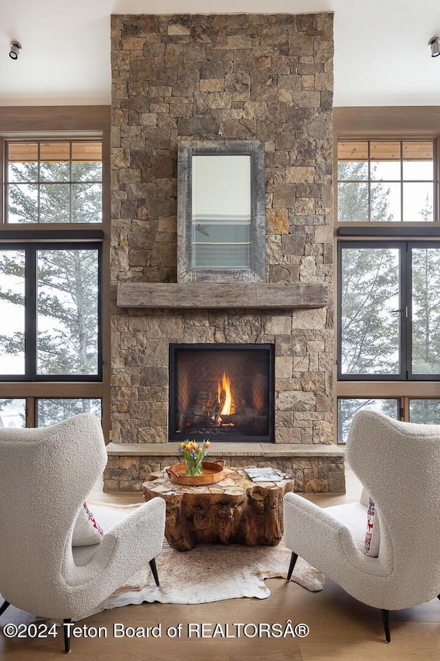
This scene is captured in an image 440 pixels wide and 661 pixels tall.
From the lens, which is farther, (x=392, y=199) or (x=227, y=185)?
(x=392, y=199)

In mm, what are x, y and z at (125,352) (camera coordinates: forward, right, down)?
(3932, -815, 193)

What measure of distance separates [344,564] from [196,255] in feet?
8.50

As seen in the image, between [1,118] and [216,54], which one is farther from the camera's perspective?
[1,118]

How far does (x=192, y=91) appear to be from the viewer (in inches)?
154

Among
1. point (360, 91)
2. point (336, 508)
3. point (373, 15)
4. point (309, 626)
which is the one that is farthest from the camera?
point (360, 91)

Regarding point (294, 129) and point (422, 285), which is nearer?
point (294, 129)

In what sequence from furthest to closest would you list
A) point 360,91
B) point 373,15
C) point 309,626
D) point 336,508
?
point 360,91 → point 373,15 → point 336,508 → point 309,626

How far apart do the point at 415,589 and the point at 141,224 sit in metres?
3.23

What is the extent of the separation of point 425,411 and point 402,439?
144 inches

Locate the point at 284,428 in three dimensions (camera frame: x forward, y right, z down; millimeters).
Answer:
(3898, 550, 838)

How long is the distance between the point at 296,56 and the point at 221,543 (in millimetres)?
3860

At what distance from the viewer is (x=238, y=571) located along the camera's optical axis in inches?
96.7

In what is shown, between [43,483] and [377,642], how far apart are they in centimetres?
151

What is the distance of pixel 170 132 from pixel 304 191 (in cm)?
126

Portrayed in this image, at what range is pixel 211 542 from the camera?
278 centimetres

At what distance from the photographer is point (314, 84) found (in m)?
3.90

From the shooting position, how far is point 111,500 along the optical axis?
11.7 ft

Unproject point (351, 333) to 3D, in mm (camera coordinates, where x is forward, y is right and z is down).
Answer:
(4957, 1431, 34)

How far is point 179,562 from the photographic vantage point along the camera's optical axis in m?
2.55

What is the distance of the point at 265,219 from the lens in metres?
3.85

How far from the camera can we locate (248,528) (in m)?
2.73

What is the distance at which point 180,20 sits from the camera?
3896mm
